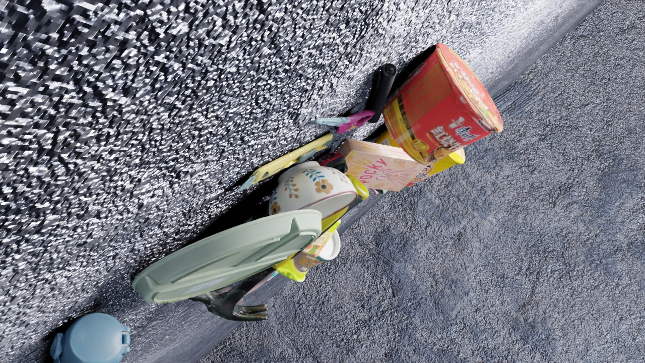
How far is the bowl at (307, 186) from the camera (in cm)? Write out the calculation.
Edges: (273, 191), (357, 195)
Physical size across the line of sight ≈ 10.5 cm
Size in the image = sqrt((357 - 273)^2 + (195 - 191)^2) = 84 px
Focal length ≈ 460 px
Depth = focal length * physical size / size in the image = 460 * 10.5 / 84 = 57.5 cm
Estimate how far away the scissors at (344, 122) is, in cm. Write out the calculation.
Edges: (314, 123), (374, 113)
Physical size across the line of sight ≈ 7.0 cm
Size in the image = sqrt((374 - 314)^2 + (123 - 113)^2) = 61 px
Depth = focal length * physical size / size in the image = 460 * 7.0 / 61 = 52.8 cm
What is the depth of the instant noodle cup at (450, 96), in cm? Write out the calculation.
Edges: (435, 45), (501, 131)
Physical size across the line of sight ≈ 14.4 cm
Size in the image = sqrt((501 - 435)^2 + (131 - 45)^2) = 108 px
Depth = focal length * physical size / size in the image = 460 * 14.4 / 108 = 61.3 cm
